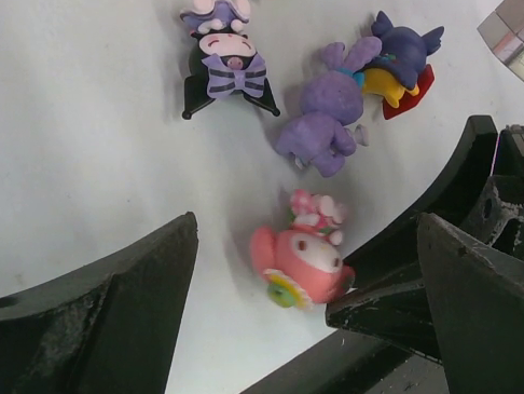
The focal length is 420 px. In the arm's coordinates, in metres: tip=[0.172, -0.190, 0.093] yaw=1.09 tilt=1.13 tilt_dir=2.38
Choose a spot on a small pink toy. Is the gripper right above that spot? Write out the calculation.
Small pink toy: pixel (300, 263)
Going straight down, the gripper lands at: (221, 233)
Gap right in the image ≈ 0.028 m
Gap up in the image ≈ -0.016 m
Image right, in the arm's axes = (cos(yaw), sin(yaw)) = (cos(1.09), sin(1.09)) = (0.462, 0.887)
Image up, in the arm's axes = (-sin(yaw), cos(yaw)) = (-0.887, 0.462)
Move = gap right * image right + gap up * image up = 0.028 * (0.462, 0.887) + (-0.016) * (-0.887, 0.462) = (0.027, 0.017) m
Target = tip + move = (0.172, -0.190) + (0.027, 0.017) = (0.199, -0.173) m
Length of the move = sqrt(0.027^2 + 0.017^2) = 0.032 m
Lined up (within 0.02 m)? 0.032 >= 0.02, so no
